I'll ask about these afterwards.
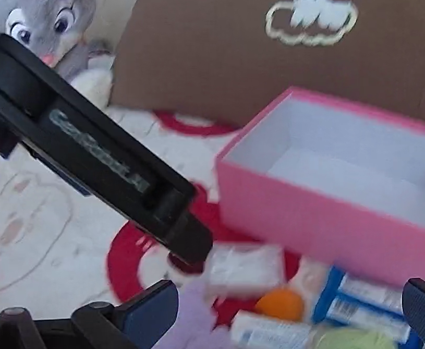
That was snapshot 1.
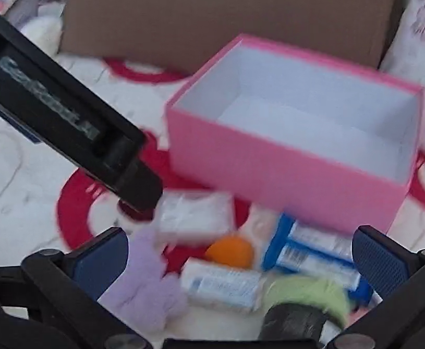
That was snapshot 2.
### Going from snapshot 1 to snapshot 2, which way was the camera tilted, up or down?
Down

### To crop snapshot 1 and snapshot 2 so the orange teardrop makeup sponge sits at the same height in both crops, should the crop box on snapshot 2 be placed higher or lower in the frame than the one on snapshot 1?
Higher

